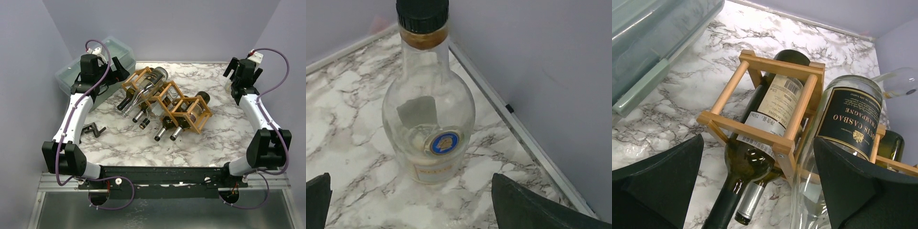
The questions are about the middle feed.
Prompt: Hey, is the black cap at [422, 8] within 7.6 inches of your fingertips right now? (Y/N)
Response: Y

